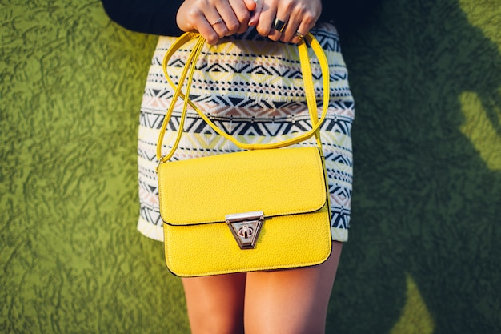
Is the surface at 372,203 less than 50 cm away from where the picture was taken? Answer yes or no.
no
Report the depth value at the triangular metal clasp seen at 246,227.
74.0 cm
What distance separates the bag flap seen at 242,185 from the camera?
75.1 cm
